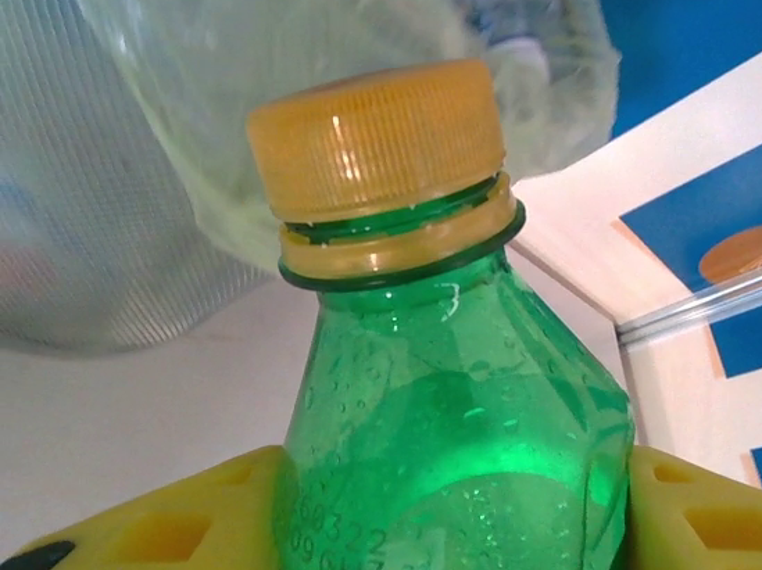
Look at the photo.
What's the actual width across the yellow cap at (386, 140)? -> 1.7 cm.
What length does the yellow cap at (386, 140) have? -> 3.3 cm.
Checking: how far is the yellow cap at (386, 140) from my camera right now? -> 6.6 cm.
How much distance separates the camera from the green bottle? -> 6.5 cm.
